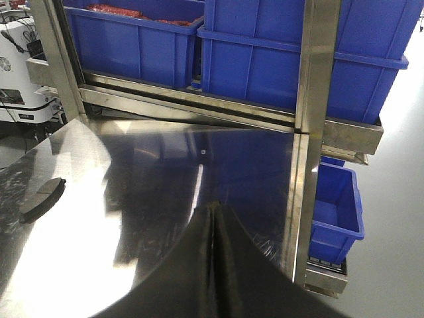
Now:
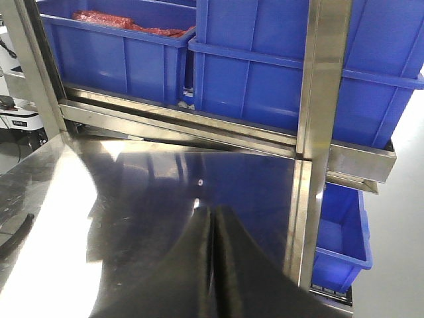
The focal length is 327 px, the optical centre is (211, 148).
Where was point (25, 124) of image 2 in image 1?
[32, 117]
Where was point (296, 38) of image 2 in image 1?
[294, 24]
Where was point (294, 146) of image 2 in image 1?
[293, 122]
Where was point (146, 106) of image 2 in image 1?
[158, 90]
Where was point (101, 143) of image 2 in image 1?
[116, 123]
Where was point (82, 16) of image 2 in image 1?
[95, 9]
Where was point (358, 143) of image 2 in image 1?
[349, 120]
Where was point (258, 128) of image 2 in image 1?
[261, 107]
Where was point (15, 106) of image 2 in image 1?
[22, 100]
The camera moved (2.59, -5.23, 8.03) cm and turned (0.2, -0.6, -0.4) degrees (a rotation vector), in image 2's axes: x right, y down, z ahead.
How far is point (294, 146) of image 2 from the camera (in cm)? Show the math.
Match in image 1: (293, 122)
Lens distortion: small
With the camera's turn undone = (293, 122) rotated by (-0.2, 0.6, 0.4) degrees = (297, 124)
Shift in y = 124 - 146 = -22 px
Pixels from centre = 124 - 148 = -24 px
Depth = (focal length · move down - pixels from centre · move ahead) / shift = (327 · (-5.23) - (-24) · 8.03) / (-22) = (-1710.21 - (-192.72)) / (-22) = -1517.49 / (-22) = 69.0 cm
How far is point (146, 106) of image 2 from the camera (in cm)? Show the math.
Match in image 1: (158, 90)
Lens distortion: small
With the camera's turn undone = (158, 90) rotated by (-0.2, 0.6, 0.4) degrees = (162, 91)
Shift in x = 162 - 146 = 16 px
Pixels from centre = 162 - 211 = -49 px
Depth = (focal length · move right - pixels from centre · move ahead) / shift = (327 · 2.59 - (-49) · 8.03) / 16 = (846.93 - (-393.47)) / 16 = 1240.4 / 16 = 77.5 cm
